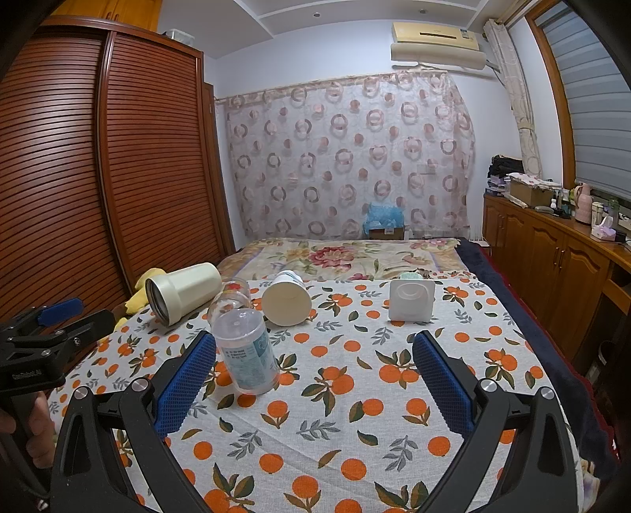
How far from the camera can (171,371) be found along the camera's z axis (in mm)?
75

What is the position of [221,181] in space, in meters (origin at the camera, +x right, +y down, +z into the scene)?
(-0.866, -0.791, 2.068)

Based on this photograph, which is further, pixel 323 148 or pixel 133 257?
pixel 323 148

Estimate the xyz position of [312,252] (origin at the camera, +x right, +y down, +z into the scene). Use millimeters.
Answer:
(-11, -81, 1429)

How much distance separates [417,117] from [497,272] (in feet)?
4.925

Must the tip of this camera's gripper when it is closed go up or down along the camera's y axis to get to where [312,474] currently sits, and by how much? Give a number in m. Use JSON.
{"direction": "down", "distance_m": 0.132}

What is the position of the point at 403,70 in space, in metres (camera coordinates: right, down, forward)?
(0.781, -1.722, 1.507)

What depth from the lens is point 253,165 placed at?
216.4cm

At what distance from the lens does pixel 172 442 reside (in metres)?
0.163

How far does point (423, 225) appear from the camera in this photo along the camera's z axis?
6.573ft

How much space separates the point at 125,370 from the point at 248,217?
2257 millimetres

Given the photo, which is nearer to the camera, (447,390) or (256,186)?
(447,390)

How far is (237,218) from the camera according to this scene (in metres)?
2.384

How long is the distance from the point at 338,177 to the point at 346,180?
0.078 meters

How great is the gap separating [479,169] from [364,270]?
1.641 metres

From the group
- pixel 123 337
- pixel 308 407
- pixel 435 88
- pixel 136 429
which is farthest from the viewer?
pixel 435 88

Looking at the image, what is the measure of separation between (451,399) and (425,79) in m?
2.378

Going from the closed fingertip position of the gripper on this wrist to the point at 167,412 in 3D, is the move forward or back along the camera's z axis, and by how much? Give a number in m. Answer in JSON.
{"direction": "back", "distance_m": 0.069}

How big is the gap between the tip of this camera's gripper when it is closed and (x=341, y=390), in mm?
138

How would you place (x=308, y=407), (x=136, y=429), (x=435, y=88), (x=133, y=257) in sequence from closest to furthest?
(x=136, y=429) < (x=308, y=407) < (x=133, y=257) < (x=435, y=88)

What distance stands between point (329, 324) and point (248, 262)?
3.286 ft

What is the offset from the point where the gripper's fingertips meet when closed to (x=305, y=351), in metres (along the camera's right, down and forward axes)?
(-0.012, 0.071, 0.164)

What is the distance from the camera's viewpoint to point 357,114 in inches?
70.74

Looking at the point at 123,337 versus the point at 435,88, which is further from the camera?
the point at 435,88

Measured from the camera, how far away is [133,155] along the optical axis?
748 millimetres

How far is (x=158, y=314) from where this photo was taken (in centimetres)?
37.9

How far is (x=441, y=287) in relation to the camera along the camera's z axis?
39.0cm
